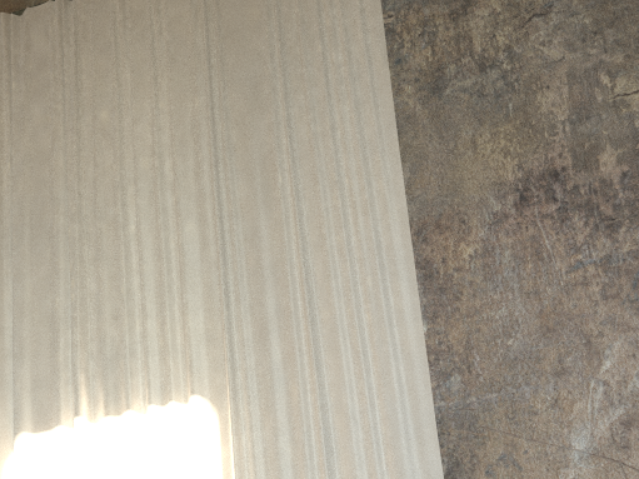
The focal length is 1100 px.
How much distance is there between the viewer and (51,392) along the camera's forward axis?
9.32m

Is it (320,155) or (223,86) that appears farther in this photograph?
(223,86)

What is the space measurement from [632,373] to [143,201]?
4.42 m

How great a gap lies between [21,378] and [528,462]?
4364mm

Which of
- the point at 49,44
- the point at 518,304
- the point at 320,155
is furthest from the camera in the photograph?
the point at 49,44

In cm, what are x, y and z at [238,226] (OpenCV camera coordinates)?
(-66, -9, 930)

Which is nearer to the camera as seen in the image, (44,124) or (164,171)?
(164,171)

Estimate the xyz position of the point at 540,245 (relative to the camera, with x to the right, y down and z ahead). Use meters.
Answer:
(1.70, 0.04, 8.42)

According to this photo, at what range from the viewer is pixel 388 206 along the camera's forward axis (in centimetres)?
885

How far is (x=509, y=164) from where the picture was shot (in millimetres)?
8797

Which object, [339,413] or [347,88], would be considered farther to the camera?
[347,88]

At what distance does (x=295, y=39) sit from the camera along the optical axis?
32.4ft

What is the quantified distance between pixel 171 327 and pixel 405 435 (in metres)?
2.28

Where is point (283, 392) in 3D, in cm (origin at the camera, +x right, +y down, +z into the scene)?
(-29, 119, 855)

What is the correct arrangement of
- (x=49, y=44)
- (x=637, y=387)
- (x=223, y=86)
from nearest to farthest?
(x=637, y=387) < (x=223, y=86) < (x=49, y=44)

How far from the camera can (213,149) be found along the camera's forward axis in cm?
963

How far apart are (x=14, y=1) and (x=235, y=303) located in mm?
4353

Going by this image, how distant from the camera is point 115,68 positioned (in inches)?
410

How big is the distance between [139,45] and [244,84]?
121 centimetres

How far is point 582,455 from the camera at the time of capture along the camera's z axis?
764 centimetres

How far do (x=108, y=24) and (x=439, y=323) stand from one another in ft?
14.5

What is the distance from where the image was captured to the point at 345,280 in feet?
28.6

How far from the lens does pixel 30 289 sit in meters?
9.84
